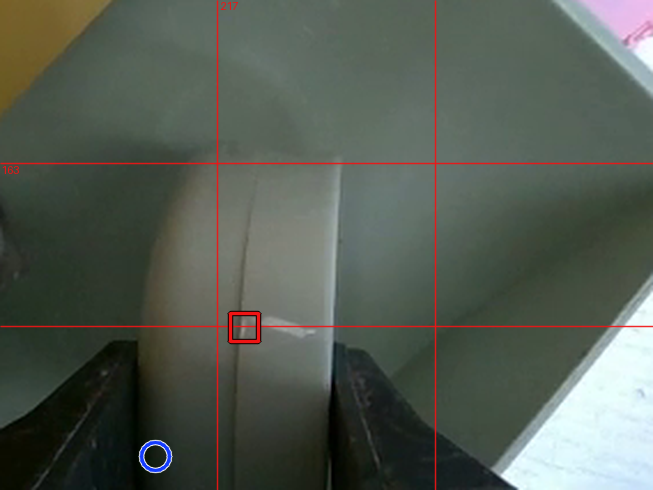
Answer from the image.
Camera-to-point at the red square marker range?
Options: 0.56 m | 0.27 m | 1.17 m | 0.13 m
0.13 m
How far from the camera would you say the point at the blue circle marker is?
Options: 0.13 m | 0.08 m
0.13 m
